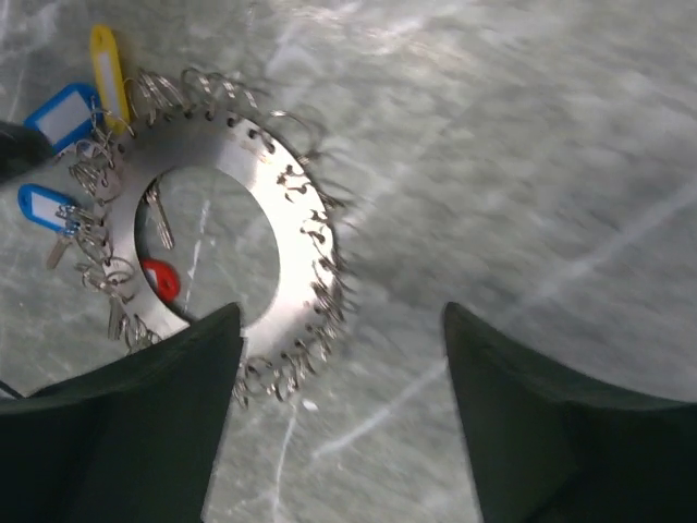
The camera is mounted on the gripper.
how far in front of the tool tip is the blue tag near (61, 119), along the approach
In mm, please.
114 mm
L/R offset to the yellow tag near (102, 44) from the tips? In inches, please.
4.5 in to the left
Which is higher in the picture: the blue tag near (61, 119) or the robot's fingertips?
the blue tag near (61, 119)
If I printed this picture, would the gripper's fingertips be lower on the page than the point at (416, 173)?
yes
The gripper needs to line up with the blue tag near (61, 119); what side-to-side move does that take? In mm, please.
149 mm to the left
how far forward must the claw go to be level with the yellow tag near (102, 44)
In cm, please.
12.1 cm
